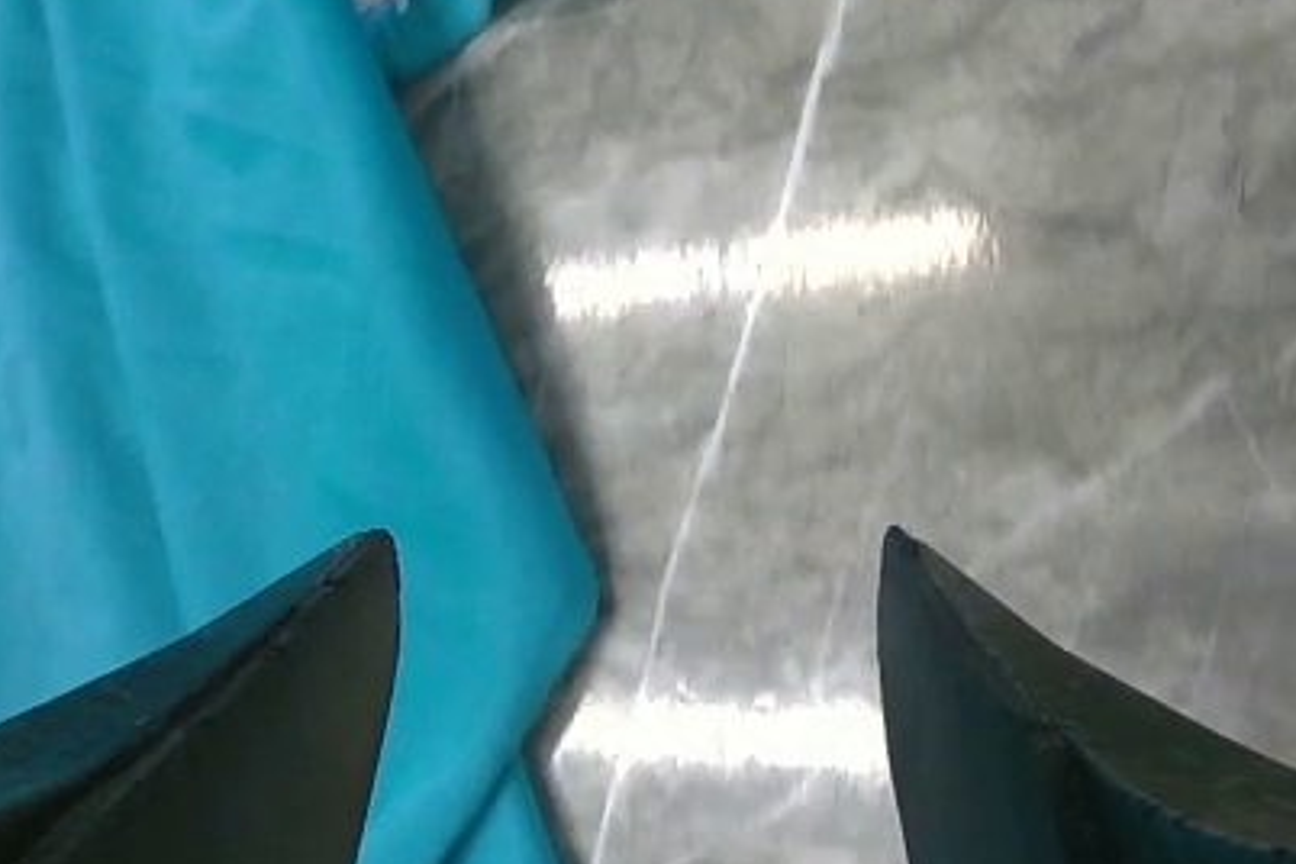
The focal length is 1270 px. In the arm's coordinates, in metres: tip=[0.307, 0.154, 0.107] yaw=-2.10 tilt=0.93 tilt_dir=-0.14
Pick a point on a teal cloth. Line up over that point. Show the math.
Teal cloth: at (104, 314)
Where the gripper would land: (888, 497)
Offset right in the picture ≈ -0.185 m
Offset up in the picture ≈ 0.035 m
Picture right, in the arm's axes = (cos(yaw), sin(yaw)) = (cos(-2.10), sin(-2.10)) = (-0.505, -0.863)
Picture up, in the arm's axes = (-sin(yaw), cos(yaw)) = (0.863, -0.505)
Move = offset right * picture right + offset up * picture up = -0.185 * (-0.505, -0.863) + 0.035 * (0.863, -0.505) = (0.124, 0.142) m
Target = tip + move = (0.307, 0.154) + (0.124, 0.142) = (0.431, 0.296) m
Length of the move = sqrt(0.124^2 + 0.142^2) = 0.189 m
Lined up before the move (within 0.02 m)? 0.189 >= 0.02, so no
